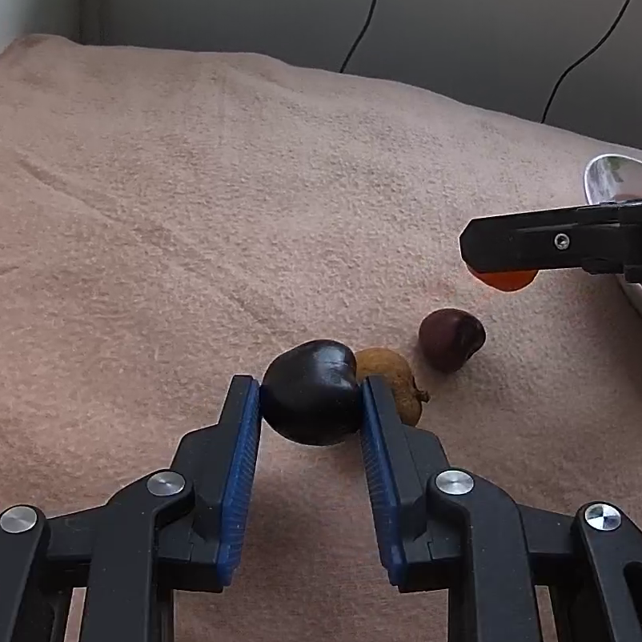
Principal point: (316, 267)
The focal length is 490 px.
What would the coordinates of the dark plum be in the camera's reference frame (x right, y down, z forward), in centimetres?
=> (0.0, 3.1, 11.3)
